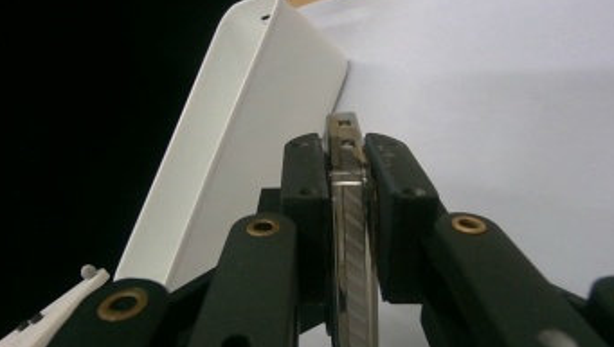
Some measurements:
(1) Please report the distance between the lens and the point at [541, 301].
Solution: ~53 millimeters
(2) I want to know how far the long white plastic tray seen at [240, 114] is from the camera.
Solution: ~290 millimeters
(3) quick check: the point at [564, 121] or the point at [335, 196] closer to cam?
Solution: the point at [335, 196]
